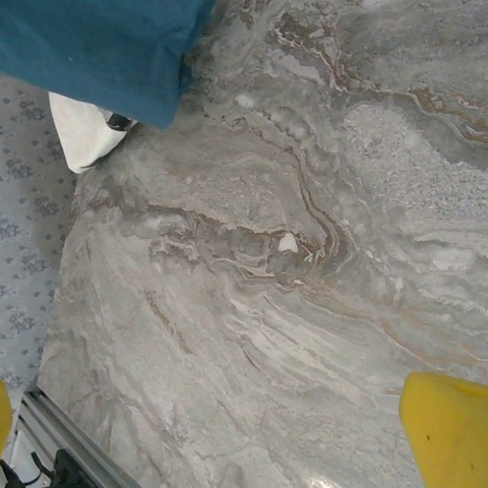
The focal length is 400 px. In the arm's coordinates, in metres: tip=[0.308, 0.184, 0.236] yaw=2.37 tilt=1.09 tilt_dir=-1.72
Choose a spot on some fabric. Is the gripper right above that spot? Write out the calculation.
Fabric: at (109, 55)
Spot straight below the gripper: (487, 389)
Offset right in the picture ≈ -0.222 m
Offset up in the picture ≈ 0.335 m
Picture right, in the arm's axes = (cos(yaw), sin(yaw)) = (cos(2.37), sin(2.37)) = (-0.717, 0.697)
Picture up, in the arm's axes = (-sin(yaw), cos(yaw)) = (-0.697, -0.717)
Move = offset right × picture right + offset up × picture up = -0.222 × (-0.717, 0.697) + 0.335 × (-0.697, -0.717) = (-0.074, -0.395) m
Target = tip + move = (0.308, 0.184) + (-0.074, -0.395) = (0.234, -0.211) m
Length of the move = √((-0.074)² + (-0.395)²) = 0.402 m
Lined up (within 0.02 m)? 0.402 ≥ 0.02, so no
